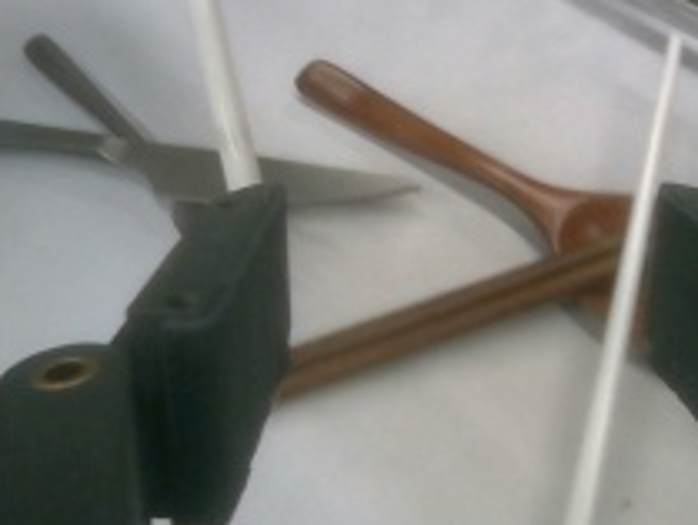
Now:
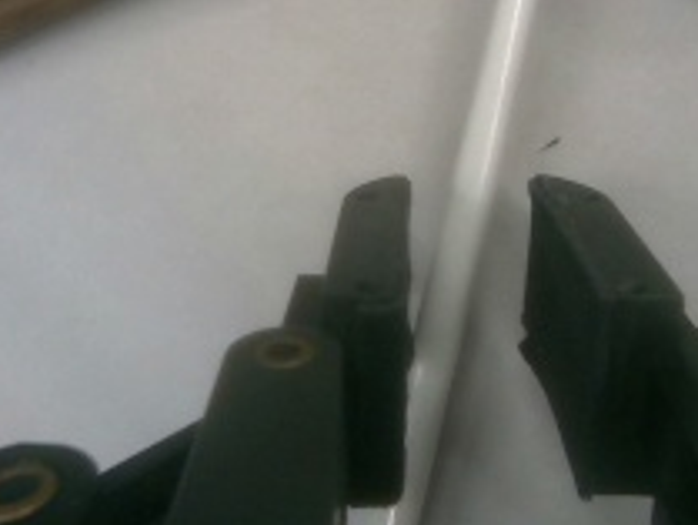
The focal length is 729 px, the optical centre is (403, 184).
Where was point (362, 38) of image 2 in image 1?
[499, 421]
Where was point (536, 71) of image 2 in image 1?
[614, 453]
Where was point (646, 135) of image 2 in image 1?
[690, 503]
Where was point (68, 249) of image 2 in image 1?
out of view
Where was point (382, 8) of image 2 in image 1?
[512, 402]
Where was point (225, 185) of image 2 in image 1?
[405, 517]
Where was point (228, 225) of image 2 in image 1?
out of view
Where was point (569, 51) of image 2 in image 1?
[635, 440]
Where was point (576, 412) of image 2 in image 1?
on the gripper
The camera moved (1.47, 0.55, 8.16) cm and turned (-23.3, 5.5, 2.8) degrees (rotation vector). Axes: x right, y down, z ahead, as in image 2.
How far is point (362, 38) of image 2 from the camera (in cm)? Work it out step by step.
In image 1: (499, 421)
Lens distortion: small
Corrected for the turn = (499, 421) rotated by (23.3, -5.5, -2.8) degrees = (429, 113)
Shift in y = 113 − 38 = 75 px
Pixels from centre = 113 − 184 = -71 px
Depth = (focal length × move down − pixels from centre × move ahead) ÷ shift = (729 × 0.55 − (-71) × 8.16) ÷ 75 = (400.95 − (-579.36)) ÷ 75 = 980.31 ÷ 75 = 13.1 cm
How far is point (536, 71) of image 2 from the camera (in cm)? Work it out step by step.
In image 1: (614, 453)
Lens distortion: small
Corrected for the turn = (614, 453) rotated by (23.3, -5.5, -2.8) degrees = (534, 135)
Shift in y = 135 − 71 = 64 px
Pixels from centre = 135 − 184 = -49 px
Depth = (focal length × move down − pixels from centre × move ahead) ÷ shift = (729 × 0.55 − (-49) × 8.16) ÷ 64 = (400.95 − (-399.84)) ÷ 64 = 800.79 ÷ 64 = 12.5 cm
